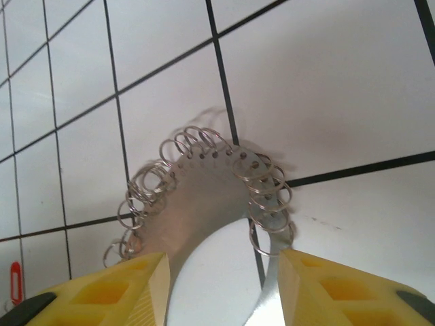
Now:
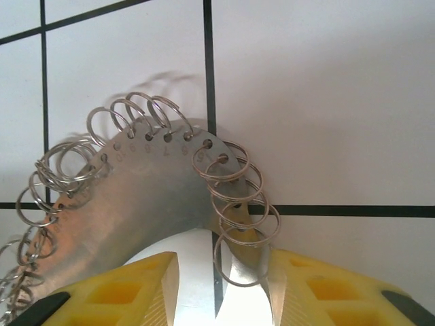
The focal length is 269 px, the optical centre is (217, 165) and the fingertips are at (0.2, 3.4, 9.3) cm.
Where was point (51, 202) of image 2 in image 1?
[139, 210]
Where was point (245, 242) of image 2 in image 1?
[276, 226]
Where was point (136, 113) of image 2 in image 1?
[192, 140]
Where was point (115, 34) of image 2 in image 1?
[164, 87]
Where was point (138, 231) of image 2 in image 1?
[201, 226]
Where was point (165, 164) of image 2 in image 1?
[215, 174]
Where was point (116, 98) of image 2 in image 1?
[177, 132]
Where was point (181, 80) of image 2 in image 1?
[222, 112]
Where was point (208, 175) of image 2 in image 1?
[245, 178]
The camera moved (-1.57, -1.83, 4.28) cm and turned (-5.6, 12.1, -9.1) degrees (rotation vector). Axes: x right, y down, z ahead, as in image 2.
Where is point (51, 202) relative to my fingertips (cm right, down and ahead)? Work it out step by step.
Match in image 1: (139, 210)
Lens distortion: small
Without the rotation = (139, 210) rotated by (5.6, -12.1, 9.1) degrees = (69, 168)
Parallax in y = 168 - 202 = -34 px
Pixels from centre = 168 - 165 = 3 px
Depth = (focal length * move down - pixels from centre * move ahead) / parallax = (269 * (-1.83) - 3 * 4.28) / (-34) = (-492.27 - 12.84) / (-34) = -505.11 / (-34) = 14.9 cm
Right of the camera = (x - centre x) * depth / focal length = (51 - 217) * 14.9 / 269 = -9.2 cm
Down from the camera = (y - centre y) * depth / focal length = (202 - 165) * 14.9 / 269 = 2.0 cm
From the fingertips = (right, down, depth) - fingertips = (-9.2, 2.0, 14.9) - (0.2, 3.4, 9.3) = (-9.4, -1.4, 5.6) cm
Between the fingers? no
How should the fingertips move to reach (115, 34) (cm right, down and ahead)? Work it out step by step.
Match in image 1: (164, 87)
Lens distortion: small
Without the rotation = (164, 87) rotated by (5.6, -12.1, 9.1) degrees = (115, 38)
Parallax in y = 38 - 34 = 4 px, too small to triangulate
Depth: about 13.3 cm
Right of the camera = (x - centre x) * depth / focal length = (115 - 217) * 13.3 / 269 = -5.0 cm
Down from the camera = (y - centre y) * depth / focal length = (34 - 165) * 13.3 / 269 = -6.5 cm
From the fingertips = (right, down, depth) - fingertips = (-5.0, -6.5, 13.3) - (0.2, 3.4, 9.3) = (-5.2, -9.9, 4.0) cm
Between the fingers? no
